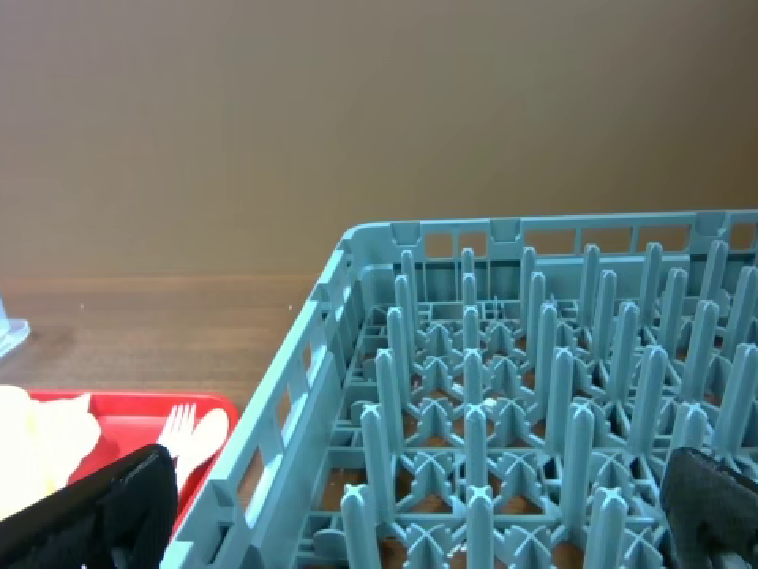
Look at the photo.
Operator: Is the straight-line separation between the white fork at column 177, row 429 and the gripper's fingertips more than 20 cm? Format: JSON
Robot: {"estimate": true}
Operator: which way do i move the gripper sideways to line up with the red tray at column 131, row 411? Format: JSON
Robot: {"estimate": "left"}
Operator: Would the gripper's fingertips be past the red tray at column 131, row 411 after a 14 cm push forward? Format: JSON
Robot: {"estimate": false}
